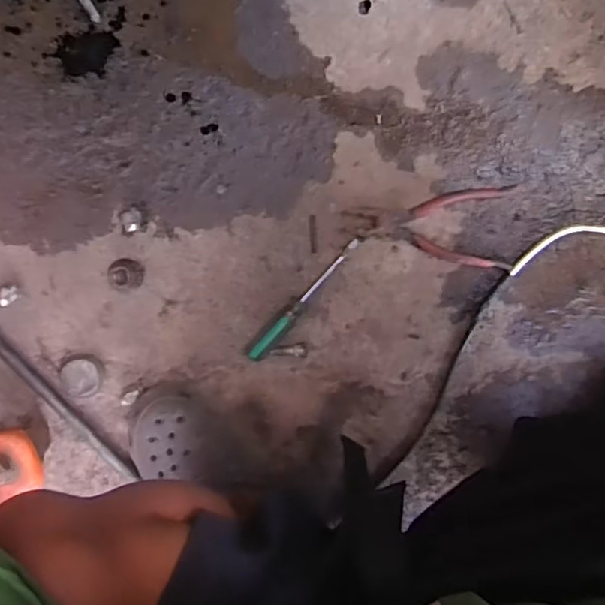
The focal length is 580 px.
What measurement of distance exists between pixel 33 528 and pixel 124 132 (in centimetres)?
49.6

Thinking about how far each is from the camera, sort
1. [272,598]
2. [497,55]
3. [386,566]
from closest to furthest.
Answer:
[272,598], [386,566], [497,55]

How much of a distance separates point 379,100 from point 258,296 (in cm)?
26.8

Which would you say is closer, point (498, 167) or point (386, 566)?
point (386, 566)

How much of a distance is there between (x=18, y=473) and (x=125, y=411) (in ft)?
0.441

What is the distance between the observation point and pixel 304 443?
710mm

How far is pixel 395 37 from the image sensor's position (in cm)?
66.4

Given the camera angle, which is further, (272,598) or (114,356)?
(114,356)

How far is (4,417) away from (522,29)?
0.759 meters

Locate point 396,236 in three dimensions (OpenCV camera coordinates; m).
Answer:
(0.112, -0.078, 0.697)

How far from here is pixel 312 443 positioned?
0.710 meters

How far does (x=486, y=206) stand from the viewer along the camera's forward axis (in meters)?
0.684

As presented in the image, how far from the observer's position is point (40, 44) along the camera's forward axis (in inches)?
27.07

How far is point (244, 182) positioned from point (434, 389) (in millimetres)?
339

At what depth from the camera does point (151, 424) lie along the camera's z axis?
0.661 m

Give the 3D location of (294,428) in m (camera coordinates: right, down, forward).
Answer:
(-0.010, 0.153, 0.709)

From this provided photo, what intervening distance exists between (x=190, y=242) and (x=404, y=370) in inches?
11.86

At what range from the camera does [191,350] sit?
2.306 feet

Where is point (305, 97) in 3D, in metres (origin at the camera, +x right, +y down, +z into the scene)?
(0.004, -0.239, 0.680)

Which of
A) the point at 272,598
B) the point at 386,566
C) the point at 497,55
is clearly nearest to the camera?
the point at 272,598

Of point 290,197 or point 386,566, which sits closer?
point 386,566

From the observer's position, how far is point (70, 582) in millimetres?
280

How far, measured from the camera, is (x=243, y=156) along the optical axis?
2.260 ft
